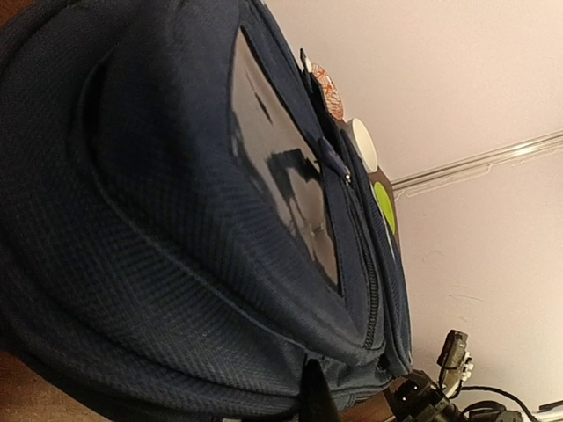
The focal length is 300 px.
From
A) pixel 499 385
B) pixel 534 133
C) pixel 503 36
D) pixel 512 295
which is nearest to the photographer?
pixel 503 36

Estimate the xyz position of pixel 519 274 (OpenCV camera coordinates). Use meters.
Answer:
(0.661, 0.157, 0.664)

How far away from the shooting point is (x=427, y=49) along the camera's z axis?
1.752 ft

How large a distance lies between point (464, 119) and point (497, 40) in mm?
268

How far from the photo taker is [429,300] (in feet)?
2.662

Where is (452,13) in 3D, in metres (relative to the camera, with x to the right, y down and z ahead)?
(0.336, -0.424, 0.443)

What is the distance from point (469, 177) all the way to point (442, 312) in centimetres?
46.0

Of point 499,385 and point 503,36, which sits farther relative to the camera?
point 499,385

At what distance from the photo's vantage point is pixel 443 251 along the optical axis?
84.2cm

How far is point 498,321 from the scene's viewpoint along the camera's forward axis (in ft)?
2.150

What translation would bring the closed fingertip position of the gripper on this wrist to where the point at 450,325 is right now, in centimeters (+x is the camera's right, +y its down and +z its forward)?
(47.1, 25.6, 64.7)

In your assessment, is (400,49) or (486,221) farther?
(486,221)

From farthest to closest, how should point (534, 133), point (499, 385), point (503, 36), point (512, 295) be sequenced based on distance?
point (534, 133)
point (512, 295)
point (499, 385)
point (503, 36)

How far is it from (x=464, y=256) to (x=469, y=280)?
76mm

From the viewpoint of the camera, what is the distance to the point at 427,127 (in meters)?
0.755

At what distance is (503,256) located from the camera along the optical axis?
0.714 m

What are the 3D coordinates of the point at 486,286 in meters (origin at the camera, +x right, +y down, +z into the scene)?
(0.575, 0.192, 0.716)

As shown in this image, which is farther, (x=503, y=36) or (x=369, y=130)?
(x=369, y=130)

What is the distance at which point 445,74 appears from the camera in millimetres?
587

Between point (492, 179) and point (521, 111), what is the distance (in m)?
0.253

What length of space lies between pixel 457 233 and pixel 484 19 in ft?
2.054

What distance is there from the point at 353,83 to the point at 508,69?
413 millimetres

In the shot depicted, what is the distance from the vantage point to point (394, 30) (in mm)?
503

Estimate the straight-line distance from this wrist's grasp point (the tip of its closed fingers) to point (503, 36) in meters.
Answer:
0.767

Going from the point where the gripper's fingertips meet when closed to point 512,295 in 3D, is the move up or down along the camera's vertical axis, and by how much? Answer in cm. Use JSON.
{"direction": "down", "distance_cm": 16.2}

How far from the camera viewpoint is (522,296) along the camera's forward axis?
0.634m
